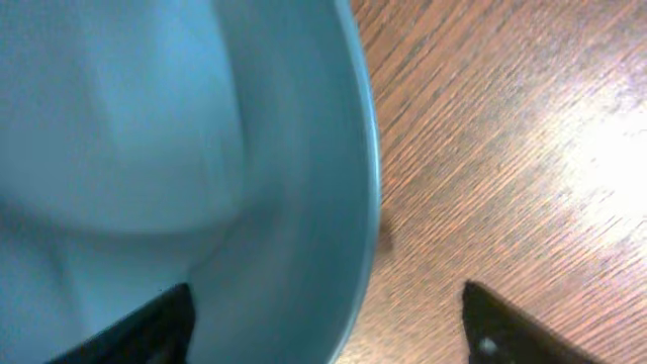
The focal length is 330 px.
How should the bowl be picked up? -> Pinch it by the rim
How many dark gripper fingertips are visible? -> There are two dark gripper fingertips visible.
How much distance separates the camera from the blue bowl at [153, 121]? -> About 11.5 cm.
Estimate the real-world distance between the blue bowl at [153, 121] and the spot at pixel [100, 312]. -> About 9.1 cm.
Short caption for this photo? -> Close-up over a wooden surface
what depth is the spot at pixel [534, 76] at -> About 9.7 cm.
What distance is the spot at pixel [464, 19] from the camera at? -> About 9.5 cm.
